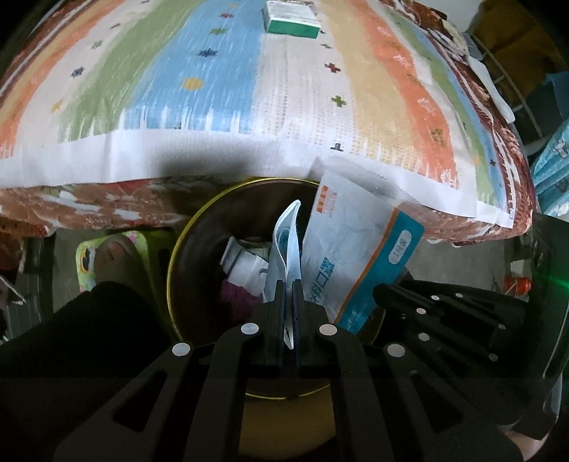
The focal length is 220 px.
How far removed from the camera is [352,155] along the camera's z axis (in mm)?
204

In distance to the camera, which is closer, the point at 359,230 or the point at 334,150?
the point at 359,230

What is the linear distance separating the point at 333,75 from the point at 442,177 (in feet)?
0.663

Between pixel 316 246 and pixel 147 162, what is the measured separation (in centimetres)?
17.7

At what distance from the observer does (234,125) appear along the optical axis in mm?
165

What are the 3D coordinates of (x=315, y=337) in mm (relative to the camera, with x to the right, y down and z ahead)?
(10, 37, 72)

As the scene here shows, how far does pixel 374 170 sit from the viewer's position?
8.64 inches

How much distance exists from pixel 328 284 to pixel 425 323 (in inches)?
4.15

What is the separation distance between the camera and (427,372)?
0.048 meters

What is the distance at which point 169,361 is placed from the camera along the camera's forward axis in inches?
2.15

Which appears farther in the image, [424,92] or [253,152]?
[424,92]

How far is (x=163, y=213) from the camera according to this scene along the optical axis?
0.294 metres

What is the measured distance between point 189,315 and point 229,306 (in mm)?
129

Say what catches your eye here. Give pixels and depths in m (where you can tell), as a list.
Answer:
- striped bed cover (213,89): 0.158 m
- green-and-white box (290,15)

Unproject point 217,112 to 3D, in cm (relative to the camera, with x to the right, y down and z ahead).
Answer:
(-6.0, -10.5, 15.8)

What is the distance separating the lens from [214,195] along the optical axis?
23.1cm

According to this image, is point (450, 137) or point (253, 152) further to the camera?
point (450, 137)

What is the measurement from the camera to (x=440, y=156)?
24.7 cm
